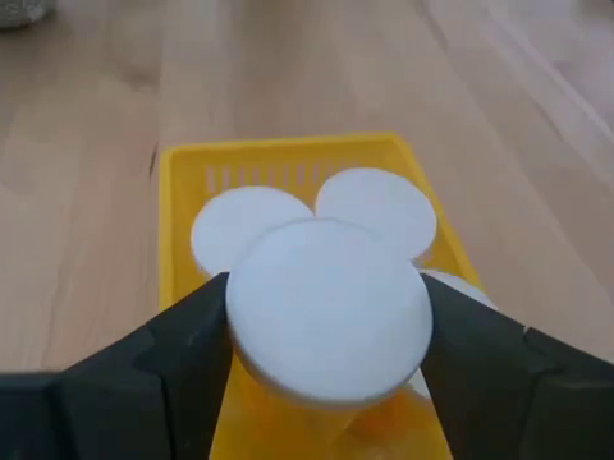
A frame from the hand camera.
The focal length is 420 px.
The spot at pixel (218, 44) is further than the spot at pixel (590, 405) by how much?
10.8 in.
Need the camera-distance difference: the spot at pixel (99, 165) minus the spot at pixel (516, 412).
6.7 in.
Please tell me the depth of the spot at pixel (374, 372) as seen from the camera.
3.1 in.
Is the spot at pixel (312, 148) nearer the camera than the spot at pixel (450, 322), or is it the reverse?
The spot at pixel (450, 322).
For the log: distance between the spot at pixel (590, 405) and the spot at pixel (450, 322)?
1.2 in.
